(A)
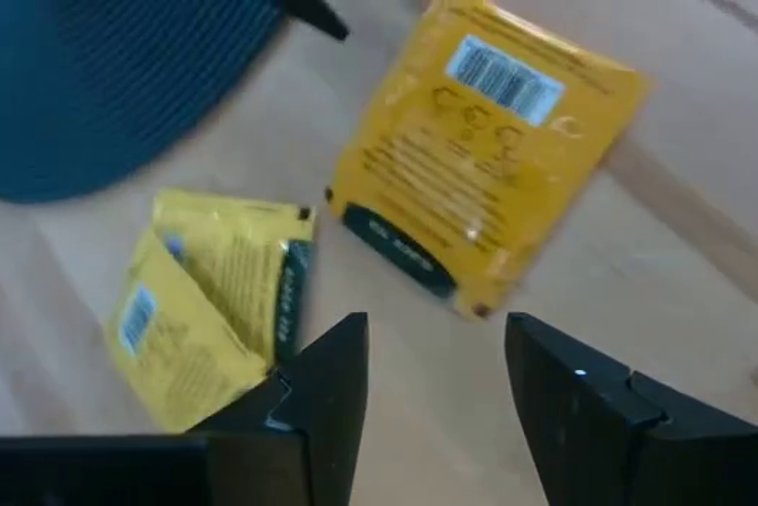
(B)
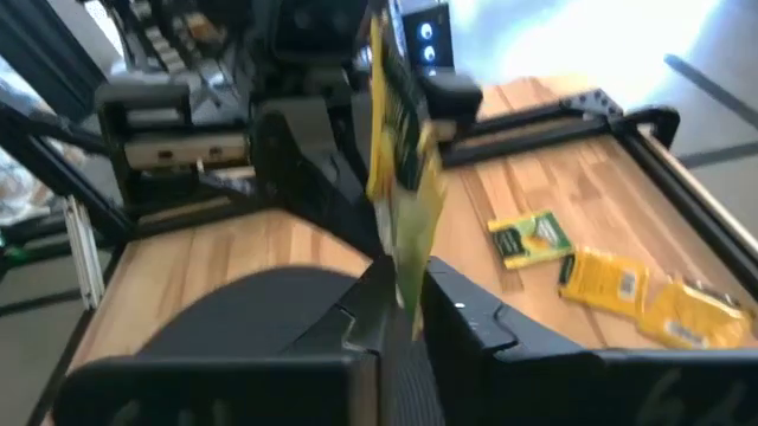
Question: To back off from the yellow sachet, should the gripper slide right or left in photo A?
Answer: left

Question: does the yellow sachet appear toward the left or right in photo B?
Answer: right

